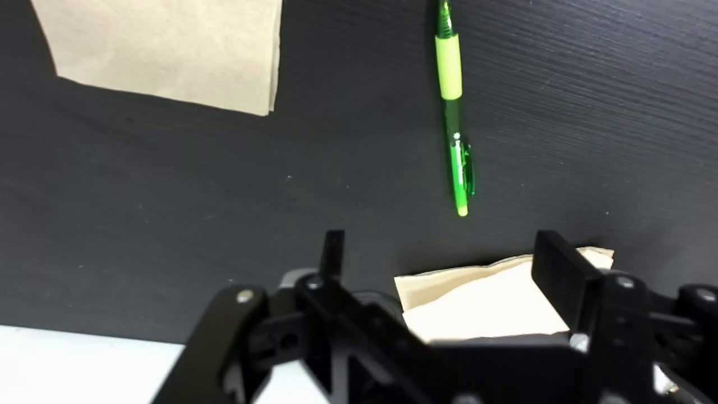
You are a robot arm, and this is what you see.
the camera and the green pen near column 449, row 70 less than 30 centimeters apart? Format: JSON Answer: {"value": true}
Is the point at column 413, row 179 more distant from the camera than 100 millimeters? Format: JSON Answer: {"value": true}
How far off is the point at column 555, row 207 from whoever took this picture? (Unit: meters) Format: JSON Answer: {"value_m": 0.28}
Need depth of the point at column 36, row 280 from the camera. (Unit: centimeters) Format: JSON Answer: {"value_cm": 32}
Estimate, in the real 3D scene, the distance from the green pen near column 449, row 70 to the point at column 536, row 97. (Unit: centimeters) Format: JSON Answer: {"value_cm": 6}
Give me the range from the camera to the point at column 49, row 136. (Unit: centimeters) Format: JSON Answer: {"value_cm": 23}
